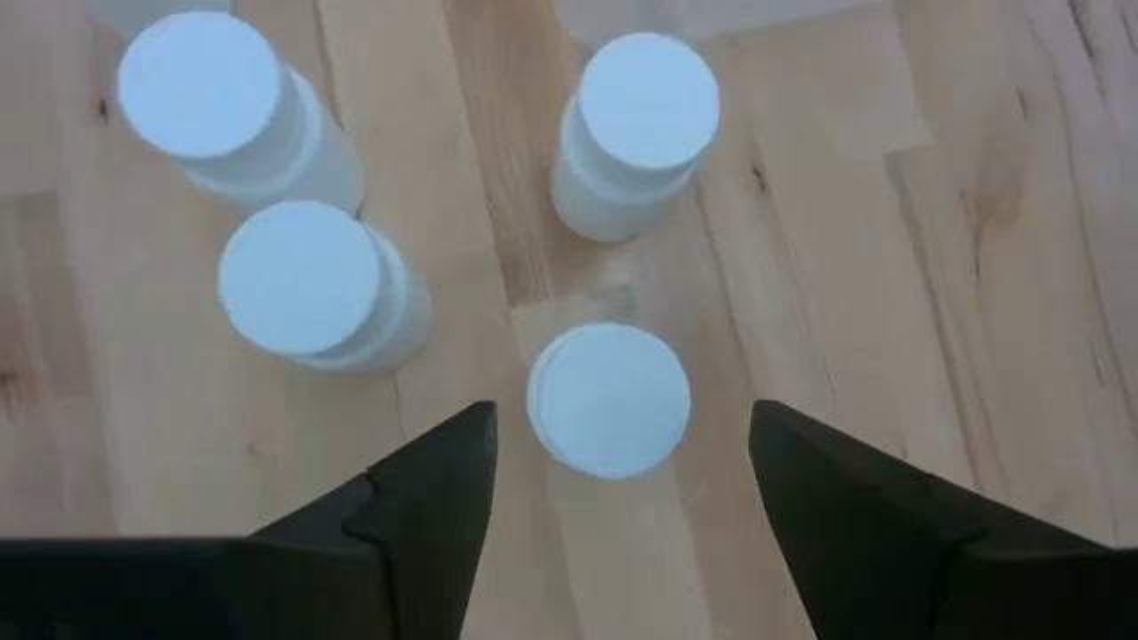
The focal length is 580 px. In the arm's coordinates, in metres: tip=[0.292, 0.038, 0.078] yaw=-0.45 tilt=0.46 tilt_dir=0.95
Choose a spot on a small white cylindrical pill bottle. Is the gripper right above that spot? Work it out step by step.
Small white cylindrical pill bottle: at (607, 399)
Spot straight below the gripper: (606, 416)
Gap right in the picture ≈ 0.000 m
Gap up in the picture ≈ 0.004 m
Picture right, in the arm's axes = (cos(yaw), sin(yaw)) = (cos(-0.45), sin(-0.45)) = (0.900, -0.435)
Picture up, in the arm's axes = (-sin(yaw), cos(yaw)) = (0.435, 0.900)
Move = gap right × picture right + gap up × picture up = 0.000 × (0.900, -0.435) + 0.004 × (0.435, 0.900) = (0.002, 0.004) m
Goal = tip + move = (0.292, 0.038) + (0.002, 0.004) = (0.294, 0.042) m
Length of the move = √(0.002² + 0.004²) = 0.004 m
Lined up (within 0.02 m)? 0.004 < 0.02, so yes
